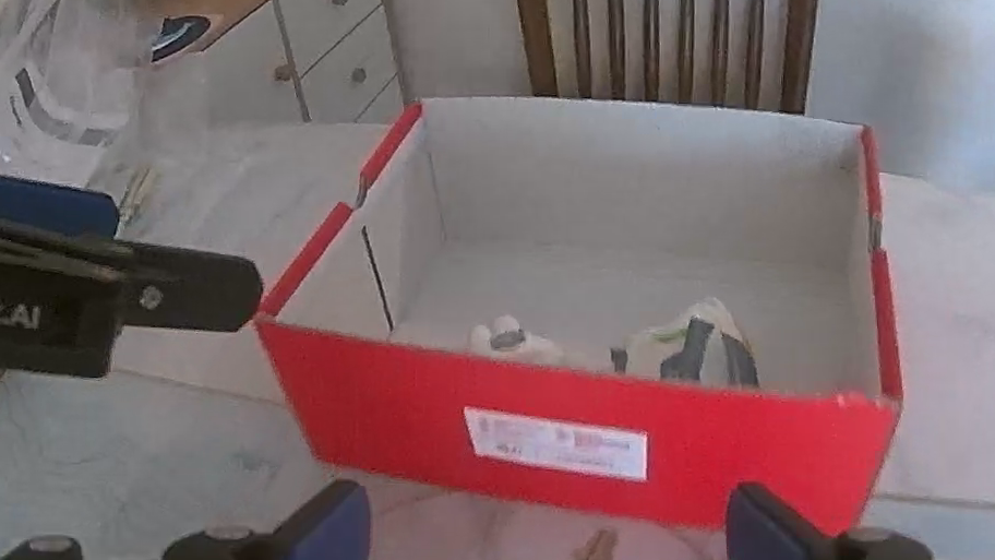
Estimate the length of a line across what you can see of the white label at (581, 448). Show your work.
True size: about 8.1 cm
Opposite edges: (468, 433), (648, 458)
Size in pixels = sqrt((648 - 468)^2 + (458 - 433)^2) = 182 px
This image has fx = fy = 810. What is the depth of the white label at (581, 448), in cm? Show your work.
Distance from the camera = focal length * true size / size in pixels = 810 * 8.1 / 182 = 36.0 cm
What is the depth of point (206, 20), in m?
0.88
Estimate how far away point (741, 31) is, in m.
1.14
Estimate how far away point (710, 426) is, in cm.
31.2
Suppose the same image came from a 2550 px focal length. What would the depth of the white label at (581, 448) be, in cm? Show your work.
Distance from the camera = focal length * true size / size in pixels = 2550 * 8.1 / 182 = 113.5 cm
